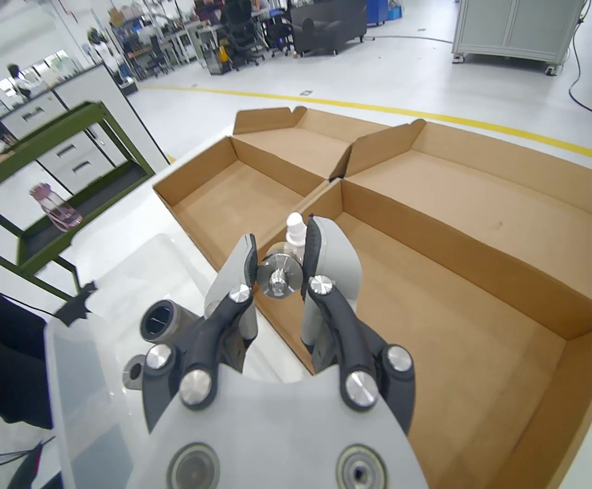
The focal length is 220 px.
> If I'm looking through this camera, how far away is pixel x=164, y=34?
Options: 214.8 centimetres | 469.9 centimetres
469.9 centimetres
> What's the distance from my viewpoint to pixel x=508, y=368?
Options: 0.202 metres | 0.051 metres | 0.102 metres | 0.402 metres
0.202 metres
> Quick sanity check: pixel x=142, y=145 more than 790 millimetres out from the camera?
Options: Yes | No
Yes
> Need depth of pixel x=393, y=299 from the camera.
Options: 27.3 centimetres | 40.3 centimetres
27.3 centimetres
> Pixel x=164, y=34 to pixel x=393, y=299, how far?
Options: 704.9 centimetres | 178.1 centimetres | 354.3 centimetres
704.9 centimetres
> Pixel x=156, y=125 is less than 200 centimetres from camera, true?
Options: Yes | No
No
